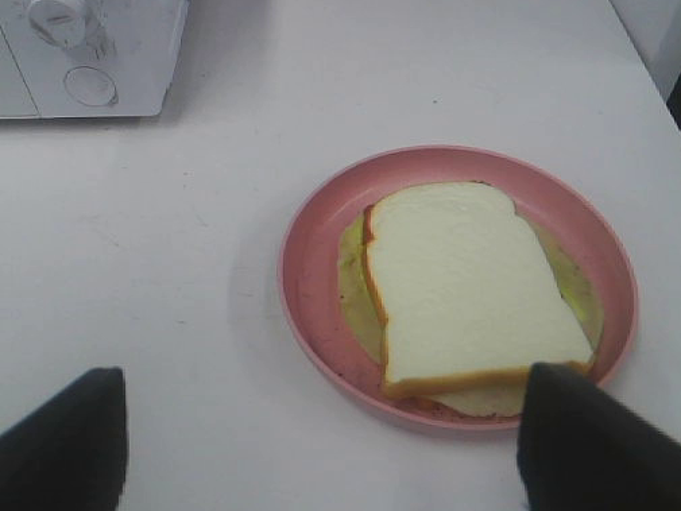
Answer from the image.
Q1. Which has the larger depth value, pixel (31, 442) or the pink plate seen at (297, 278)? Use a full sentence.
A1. Of pixel (31, 442) and the pink plate seen at (297, 278), the one with the larger depth is the pink plate seen at (297, 278).

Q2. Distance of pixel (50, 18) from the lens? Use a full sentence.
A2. Measured from the camera, pixel (50, 18) is 16.8 inches away.

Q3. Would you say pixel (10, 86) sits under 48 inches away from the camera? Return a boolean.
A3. True

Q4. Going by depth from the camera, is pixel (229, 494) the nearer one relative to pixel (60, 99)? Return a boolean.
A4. True

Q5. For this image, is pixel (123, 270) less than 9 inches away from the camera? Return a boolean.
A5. False

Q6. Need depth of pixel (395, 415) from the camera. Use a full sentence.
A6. Measured from the camera, pixel (395, 415) is 13.9 inches away.

